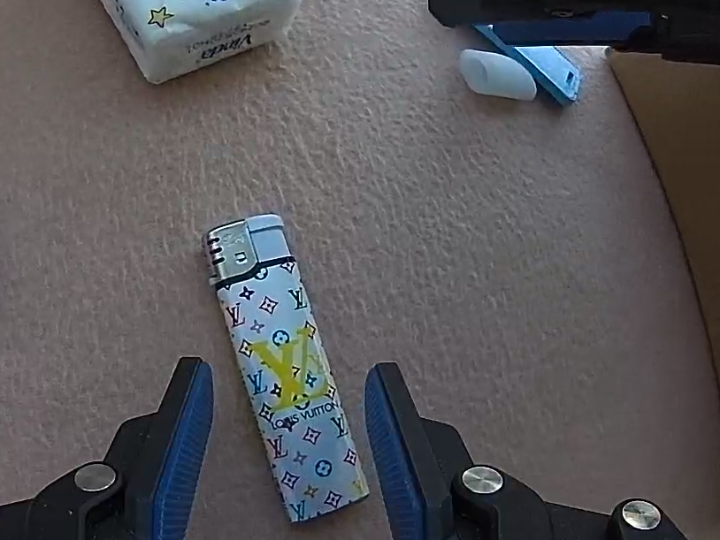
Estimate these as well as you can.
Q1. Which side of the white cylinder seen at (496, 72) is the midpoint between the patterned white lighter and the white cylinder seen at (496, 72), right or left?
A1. left

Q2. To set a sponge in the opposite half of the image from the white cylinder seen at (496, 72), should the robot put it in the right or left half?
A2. left

